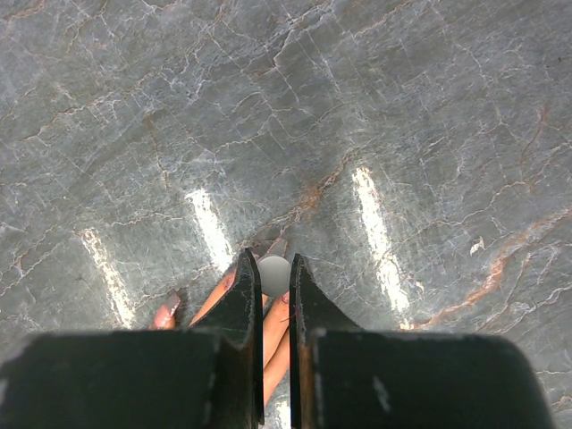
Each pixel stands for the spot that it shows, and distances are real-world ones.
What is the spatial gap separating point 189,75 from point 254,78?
35 mm

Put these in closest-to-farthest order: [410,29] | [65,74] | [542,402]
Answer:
[542,402], [410,29], [65,74]

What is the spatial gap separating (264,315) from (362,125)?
13.0 centimetres

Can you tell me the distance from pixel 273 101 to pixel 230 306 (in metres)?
0.126

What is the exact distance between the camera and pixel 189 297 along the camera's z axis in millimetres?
220

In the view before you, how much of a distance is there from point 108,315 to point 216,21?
0.192m

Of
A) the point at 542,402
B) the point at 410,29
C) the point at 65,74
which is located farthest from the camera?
the point at 65,74

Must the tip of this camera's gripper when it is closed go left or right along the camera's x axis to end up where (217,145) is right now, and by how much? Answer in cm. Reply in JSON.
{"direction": "left", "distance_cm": 3.5}

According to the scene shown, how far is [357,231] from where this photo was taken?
19.8cm

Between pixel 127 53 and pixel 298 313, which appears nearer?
pixel 298 313

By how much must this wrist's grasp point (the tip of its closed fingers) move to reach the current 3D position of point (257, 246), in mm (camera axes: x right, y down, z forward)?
(-14, -3, 58)

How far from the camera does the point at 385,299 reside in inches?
8.15

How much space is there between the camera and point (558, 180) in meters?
0.180

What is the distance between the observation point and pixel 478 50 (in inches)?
6.66

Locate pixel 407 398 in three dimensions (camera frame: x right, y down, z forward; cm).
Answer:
(1.1, 1.7, 3.1)

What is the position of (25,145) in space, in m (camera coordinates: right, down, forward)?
(-0.154, -0.042, 0.206)

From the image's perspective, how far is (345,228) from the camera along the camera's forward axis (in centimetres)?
19.9

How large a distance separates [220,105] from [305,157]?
0.054m

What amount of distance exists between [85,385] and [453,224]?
0.641 ft

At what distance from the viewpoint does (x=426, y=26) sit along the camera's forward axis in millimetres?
169

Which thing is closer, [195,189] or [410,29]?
[410,29]

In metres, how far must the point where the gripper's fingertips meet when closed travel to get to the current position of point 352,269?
0.070

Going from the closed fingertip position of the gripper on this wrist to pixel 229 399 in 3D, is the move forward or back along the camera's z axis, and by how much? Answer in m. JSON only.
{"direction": "back", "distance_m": 0.102}

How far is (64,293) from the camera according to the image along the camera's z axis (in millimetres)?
230

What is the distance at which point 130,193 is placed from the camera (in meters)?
0.207

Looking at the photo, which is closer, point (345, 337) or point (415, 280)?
point (345, 337)

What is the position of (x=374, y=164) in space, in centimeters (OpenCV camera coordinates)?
(4.8, -2.7, 18.8)
